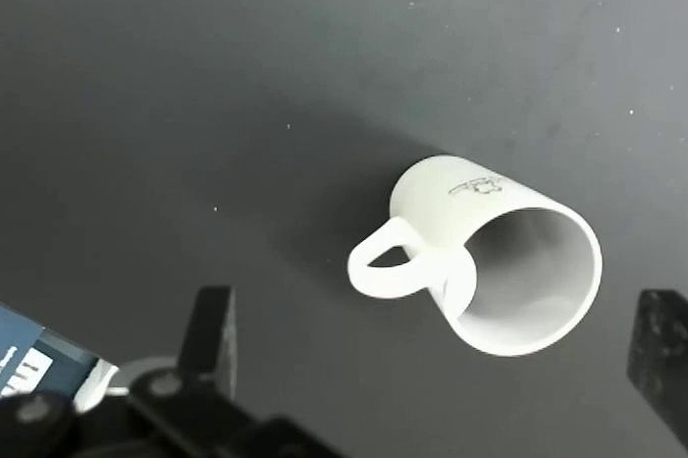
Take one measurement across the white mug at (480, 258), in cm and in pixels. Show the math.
Physical span ≈ 8.1 cm
Edges: (449, 324), (518, 182)
Span in the image = √((518 − 449)² + (324 − 182)²) = 158 px
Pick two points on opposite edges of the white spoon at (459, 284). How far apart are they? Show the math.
Physical span ≈ 3.5 cm
Edges: (453, 318), (466, 250)
Span in the image = √((466 − 453)² + (318 − 250)²) = 69 px
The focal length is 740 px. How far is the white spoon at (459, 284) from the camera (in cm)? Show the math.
Depth = focal length × physical span ÷ span in the image = 740 × 3.5 ÷ 69 = 37.5 cm
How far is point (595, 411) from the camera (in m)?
0.572
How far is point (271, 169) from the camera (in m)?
0.465
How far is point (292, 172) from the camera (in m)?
0.468
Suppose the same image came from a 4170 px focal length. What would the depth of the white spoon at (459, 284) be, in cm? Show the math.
Depth = focal length × physical span ÷ span in the image = 4170 × 3.5 ÷ 69 = 211.5 cm
